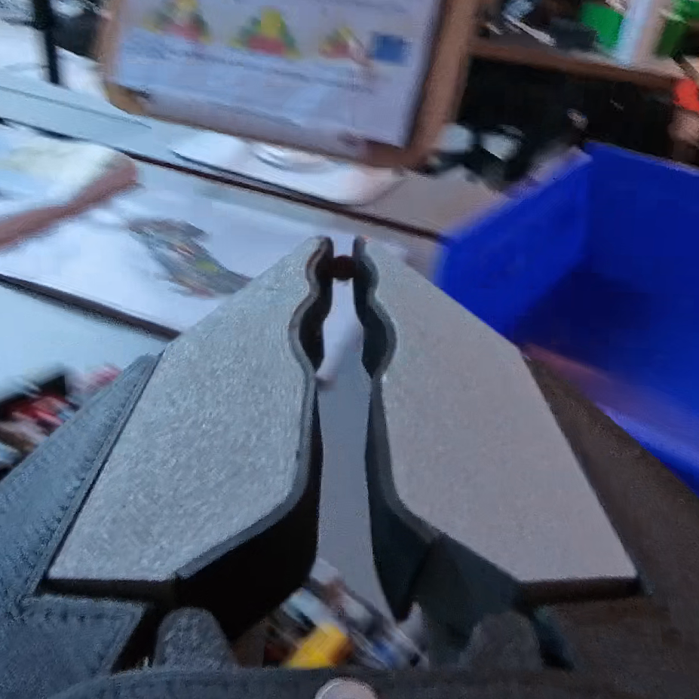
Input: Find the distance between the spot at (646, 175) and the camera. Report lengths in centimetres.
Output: 46.7 centimetres.
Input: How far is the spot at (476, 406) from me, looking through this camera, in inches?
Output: 3.5 inches.
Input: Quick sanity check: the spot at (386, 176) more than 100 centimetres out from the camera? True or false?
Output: False.
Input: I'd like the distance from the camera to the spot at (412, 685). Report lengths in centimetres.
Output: 5.5 centimetres.
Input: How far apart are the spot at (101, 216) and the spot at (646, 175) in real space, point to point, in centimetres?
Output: 43.4 centimetres.
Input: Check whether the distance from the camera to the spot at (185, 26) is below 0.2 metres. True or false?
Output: False.
